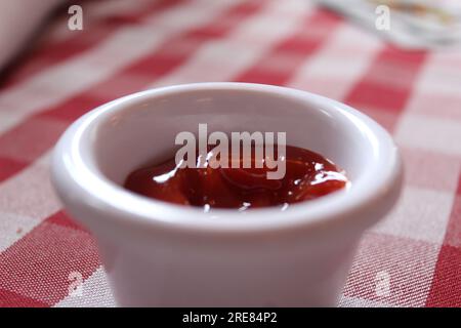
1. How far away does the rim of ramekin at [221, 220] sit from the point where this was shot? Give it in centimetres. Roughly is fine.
The rim of ramekin at [221, 220] sits about 17 centimetres away.
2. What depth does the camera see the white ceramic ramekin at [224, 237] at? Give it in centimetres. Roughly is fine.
17 centimetres from the camera.
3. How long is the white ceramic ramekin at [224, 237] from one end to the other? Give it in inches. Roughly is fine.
That's around 3 inches.
